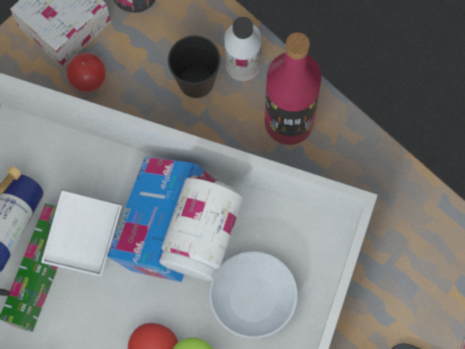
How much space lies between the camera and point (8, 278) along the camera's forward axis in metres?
1.719

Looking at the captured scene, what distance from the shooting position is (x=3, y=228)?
1651 mm

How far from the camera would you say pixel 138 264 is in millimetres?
1644

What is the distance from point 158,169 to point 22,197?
0.200 meters

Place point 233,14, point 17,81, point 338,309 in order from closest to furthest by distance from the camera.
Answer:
point 338,309
point 17,81
point 233,14

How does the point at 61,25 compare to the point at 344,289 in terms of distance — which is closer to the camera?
the point at 344,289

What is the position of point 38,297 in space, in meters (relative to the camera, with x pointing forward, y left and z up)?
(1.680, 0.279, -0.178)

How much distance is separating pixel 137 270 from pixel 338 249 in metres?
0.299

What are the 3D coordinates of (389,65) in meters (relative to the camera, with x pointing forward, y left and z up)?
(2.656, -0.359, 0.249)

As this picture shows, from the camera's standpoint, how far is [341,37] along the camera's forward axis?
2.677 meters

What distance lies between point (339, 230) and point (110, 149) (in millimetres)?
368

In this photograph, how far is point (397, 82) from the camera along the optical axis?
2643 mm

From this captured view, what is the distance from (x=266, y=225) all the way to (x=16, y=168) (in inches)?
14.84

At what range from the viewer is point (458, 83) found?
2.641 metres

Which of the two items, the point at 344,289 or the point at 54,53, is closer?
the point at 344,289

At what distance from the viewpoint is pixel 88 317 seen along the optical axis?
5.580ft

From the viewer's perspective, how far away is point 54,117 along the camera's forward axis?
1.762m
